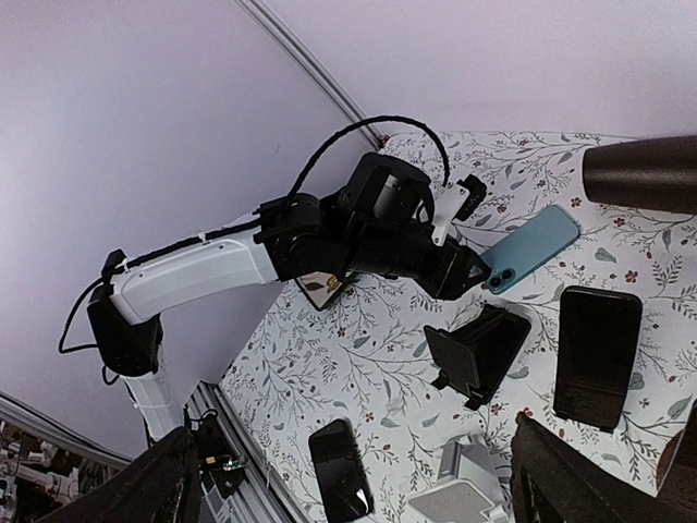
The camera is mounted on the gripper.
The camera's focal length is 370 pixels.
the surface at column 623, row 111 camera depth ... 0.40m
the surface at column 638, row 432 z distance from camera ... 0.26m
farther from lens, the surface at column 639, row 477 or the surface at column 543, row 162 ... the surface at column 543, row 162
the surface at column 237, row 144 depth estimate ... 0.74m
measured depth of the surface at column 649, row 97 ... 0.35m
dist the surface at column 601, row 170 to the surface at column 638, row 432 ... 0.30m
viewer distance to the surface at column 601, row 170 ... 0.37m
